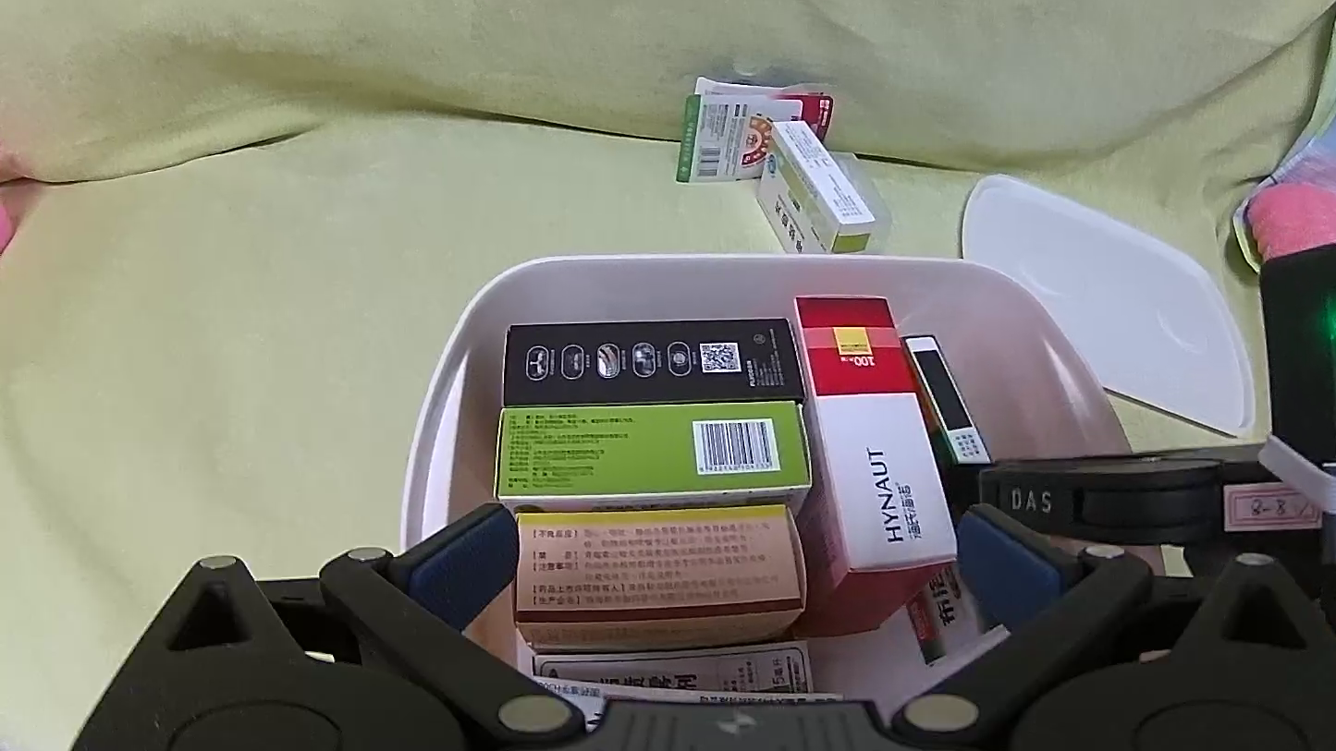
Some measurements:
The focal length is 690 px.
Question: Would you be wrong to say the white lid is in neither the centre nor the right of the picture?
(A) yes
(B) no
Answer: (A) yes

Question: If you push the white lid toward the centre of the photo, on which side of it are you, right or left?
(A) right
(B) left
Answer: (A) right

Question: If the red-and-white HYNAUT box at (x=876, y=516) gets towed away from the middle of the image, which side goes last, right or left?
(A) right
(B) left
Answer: (B) left

